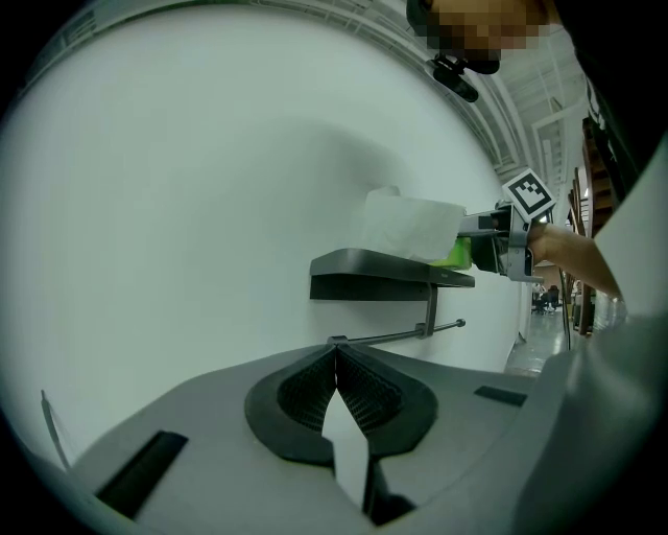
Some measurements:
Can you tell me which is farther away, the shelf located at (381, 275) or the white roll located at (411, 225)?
the white roll
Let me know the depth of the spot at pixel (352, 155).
245 mm
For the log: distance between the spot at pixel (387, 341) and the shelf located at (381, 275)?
80 mm
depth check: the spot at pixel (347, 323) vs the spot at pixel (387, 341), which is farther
the spot at pixel (347, 323)
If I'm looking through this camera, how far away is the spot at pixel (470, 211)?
474 mm
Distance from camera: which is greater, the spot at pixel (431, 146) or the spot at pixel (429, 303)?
the spot at pixel (431, 146)
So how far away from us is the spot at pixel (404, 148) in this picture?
319 mm
